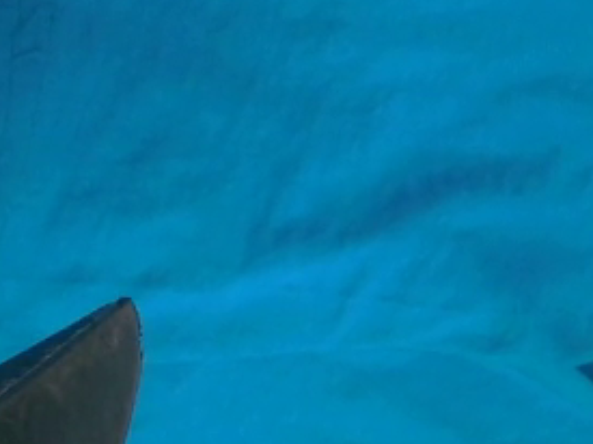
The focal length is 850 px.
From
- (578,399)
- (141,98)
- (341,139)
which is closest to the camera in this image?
(141,98)

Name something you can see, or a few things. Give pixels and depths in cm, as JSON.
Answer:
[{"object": "cloth", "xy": [333, 128], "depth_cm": 21.1}]

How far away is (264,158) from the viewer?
20.4 centimetres

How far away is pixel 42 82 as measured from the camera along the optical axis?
172 mm

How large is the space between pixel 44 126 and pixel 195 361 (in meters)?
0.076

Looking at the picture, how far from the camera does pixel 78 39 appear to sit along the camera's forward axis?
17.3cm

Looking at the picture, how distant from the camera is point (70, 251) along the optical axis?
18.8 cm

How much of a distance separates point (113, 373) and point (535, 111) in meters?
0.156

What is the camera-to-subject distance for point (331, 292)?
231 millimetres

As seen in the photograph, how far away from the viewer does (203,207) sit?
0.657ft

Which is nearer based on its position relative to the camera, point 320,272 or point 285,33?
point 285,33

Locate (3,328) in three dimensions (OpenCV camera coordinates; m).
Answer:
(-0.063, 0.023, 0.188)

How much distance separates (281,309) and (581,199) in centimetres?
11.1

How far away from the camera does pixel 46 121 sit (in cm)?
17.5

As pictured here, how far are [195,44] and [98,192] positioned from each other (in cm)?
3.8

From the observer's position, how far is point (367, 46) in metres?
0.207

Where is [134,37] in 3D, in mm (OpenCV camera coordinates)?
(-33, -38, 179)

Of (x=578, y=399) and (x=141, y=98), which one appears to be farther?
(x=578, y=399)
